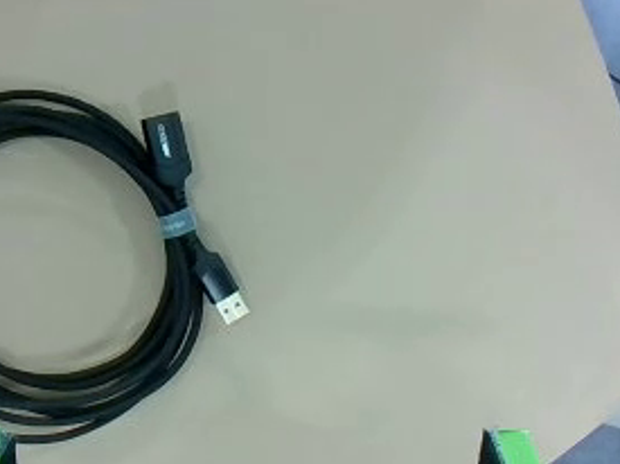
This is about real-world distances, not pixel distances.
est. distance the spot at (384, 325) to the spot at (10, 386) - 19.5 centimetres.
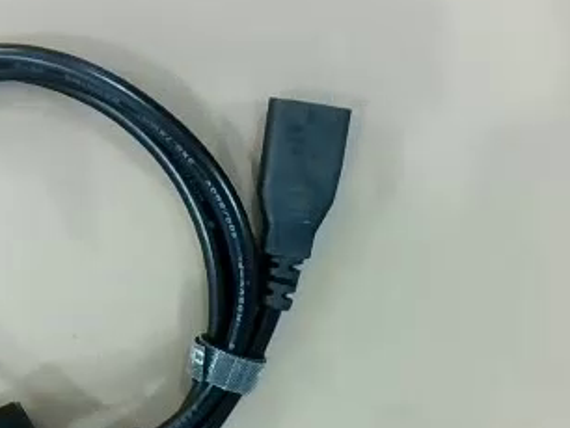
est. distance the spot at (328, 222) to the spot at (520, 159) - 6.5 centimetres.
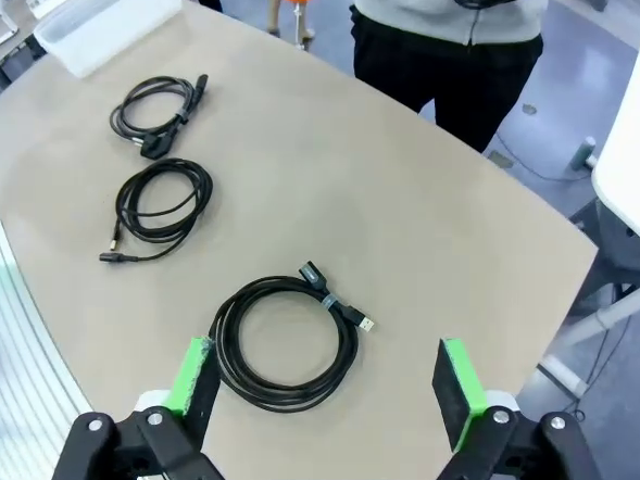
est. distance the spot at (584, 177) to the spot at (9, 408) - 213.2 centimetres.
